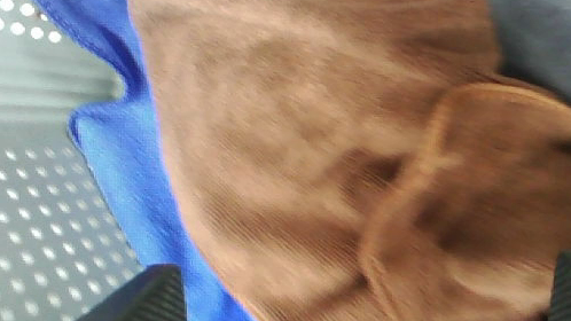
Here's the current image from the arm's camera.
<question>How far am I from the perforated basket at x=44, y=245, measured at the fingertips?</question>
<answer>approx. 0.180 m</answer>
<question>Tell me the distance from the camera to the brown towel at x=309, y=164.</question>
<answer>approx. 0.203 m</answer>
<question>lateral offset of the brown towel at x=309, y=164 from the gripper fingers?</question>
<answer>0.018 m to the left</answer>
